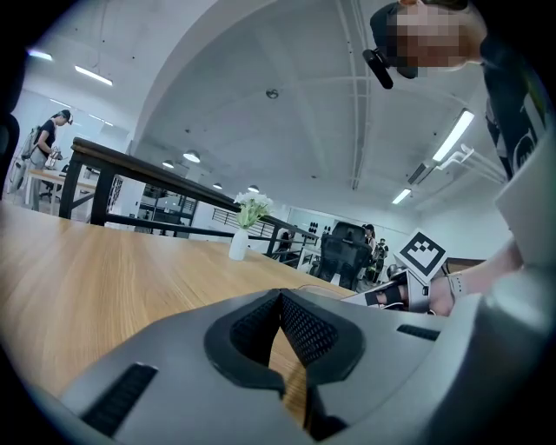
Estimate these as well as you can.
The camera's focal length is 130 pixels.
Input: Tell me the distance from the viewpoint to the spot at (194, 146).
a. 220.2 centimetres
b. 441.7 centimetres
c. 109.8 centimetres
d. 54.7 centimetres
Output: b.
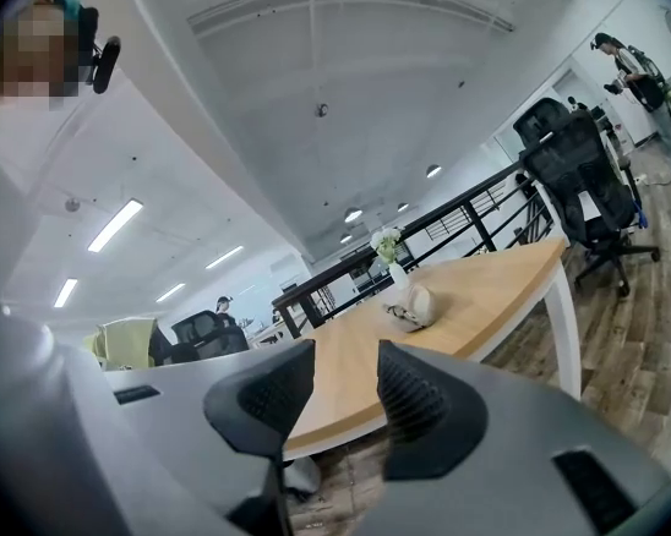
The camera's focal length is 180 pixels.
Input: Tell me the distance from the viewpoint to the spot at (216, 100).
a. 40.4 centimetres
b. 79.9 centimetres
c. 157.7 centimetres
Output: c.
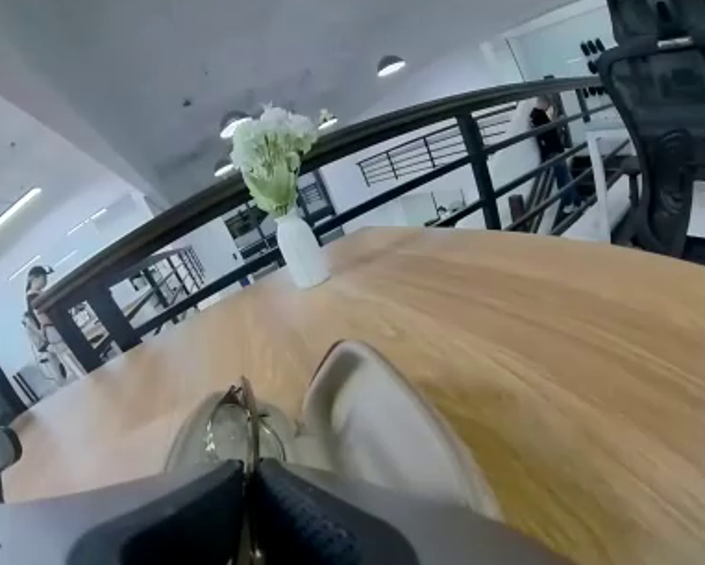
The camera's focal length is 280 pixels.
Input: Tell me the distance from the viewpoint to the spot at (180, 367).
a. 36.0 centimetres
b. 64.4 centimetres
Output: a.
